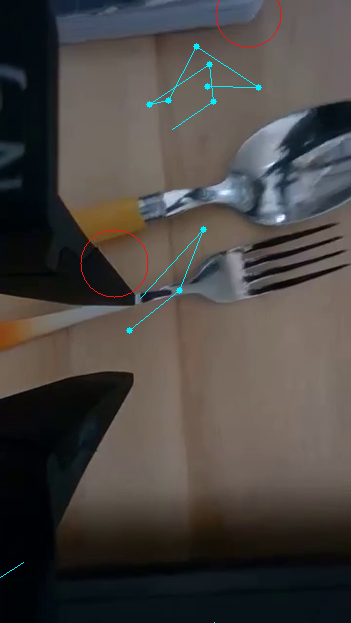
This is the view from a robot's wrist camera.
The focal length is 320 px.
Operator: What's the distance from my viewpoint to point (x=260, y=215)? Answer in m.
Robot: About 0.126 m
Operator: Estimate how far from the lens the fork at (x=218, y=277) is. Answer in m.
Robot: About 0.131 m
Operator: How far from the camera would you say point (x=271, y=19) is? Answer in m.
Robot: About 0.128 m
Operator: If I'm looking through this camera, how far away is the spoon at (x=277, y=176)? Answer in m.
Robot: About 0.122 m
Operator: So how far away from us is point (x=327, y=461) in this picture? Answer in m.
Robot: About 0.131 m
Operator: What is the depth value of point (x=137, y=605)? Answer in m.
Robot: About 0.111 m
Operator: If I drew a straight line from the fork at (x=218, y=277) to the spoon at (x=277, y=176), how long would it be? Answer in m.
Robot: About 0.045 m
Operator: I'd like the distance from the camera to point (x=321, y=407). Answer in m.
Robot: About 0.131 m
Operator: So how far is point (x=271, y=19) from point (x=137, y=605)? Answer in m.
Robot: About 0.231 m
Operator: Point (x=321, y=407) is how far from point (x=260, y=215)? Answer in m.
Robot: About 0.083 m
